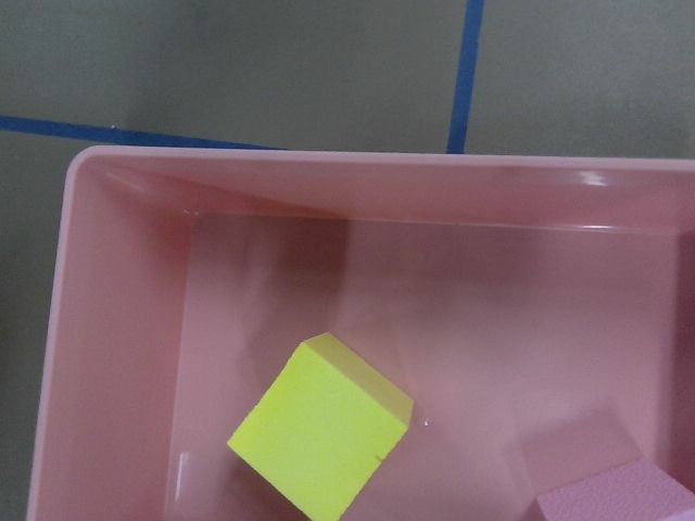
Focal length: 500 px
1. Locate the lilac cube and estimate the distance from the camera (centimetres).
(614, 494), 24 cm
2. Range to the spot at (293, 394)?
23 cm
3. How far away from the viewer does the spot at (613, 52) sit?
28 cm
